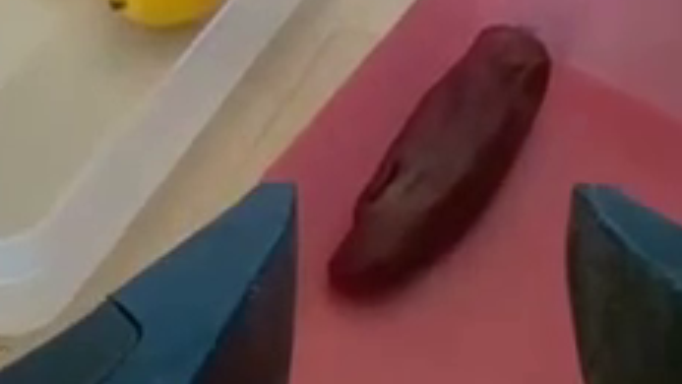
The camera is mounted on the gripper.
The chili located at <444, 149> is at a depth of 0.325 m.
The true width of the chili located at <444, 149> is 0.040 m.
